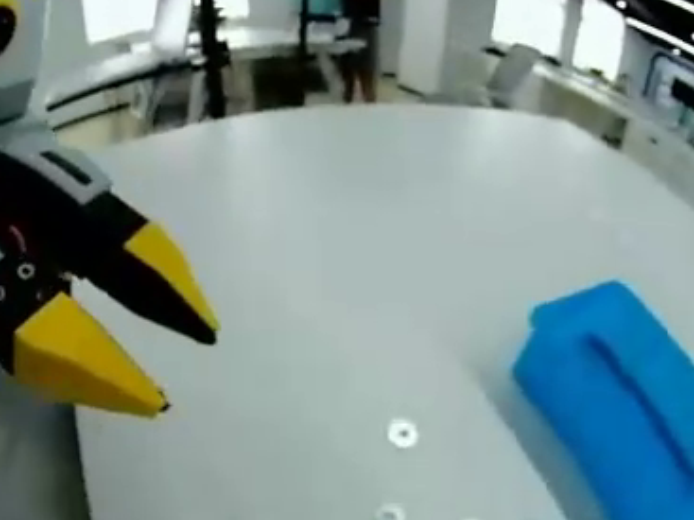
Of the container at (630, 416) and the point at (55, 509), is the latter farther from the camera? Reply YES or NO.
NO
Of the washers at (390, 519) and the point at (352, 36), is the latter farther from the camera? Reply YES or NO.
YES
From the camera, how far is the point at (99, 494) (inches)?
6.0 inches
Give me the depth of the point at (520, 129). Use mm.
764 millimeters
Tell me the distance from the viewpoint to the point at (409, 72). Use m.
3.848 meters
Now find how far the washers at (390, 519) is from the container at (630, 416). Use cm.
19.5 centimeters
